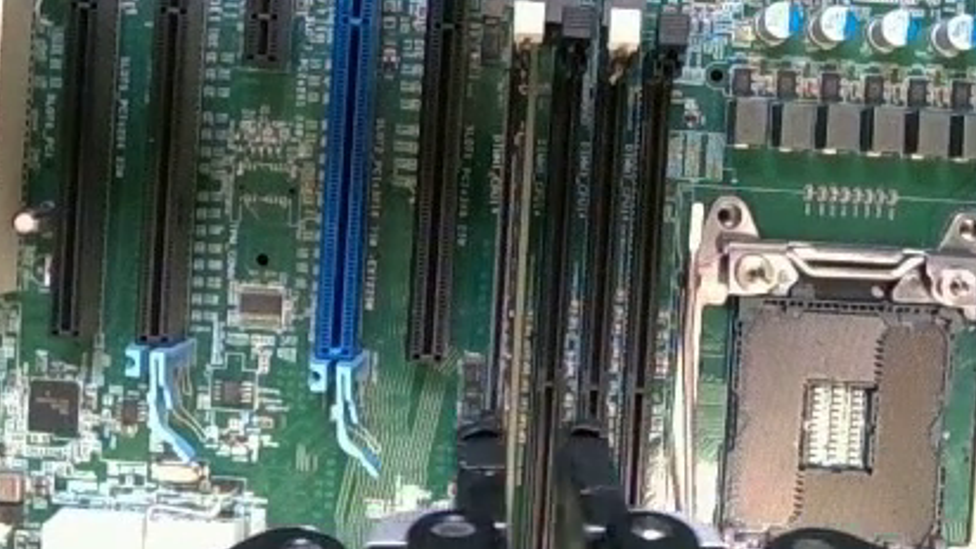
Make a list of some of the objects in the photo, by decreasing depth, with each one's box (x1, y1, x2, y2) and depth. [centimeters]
1. black memory slot: [483, 52, 535, 414]; 21.4 cm
2. black memory slot: [576, 59, 630, 421]; 21.2 cm
3. black expansion slot: [618, 9, 689, 506]; 20.3 cm

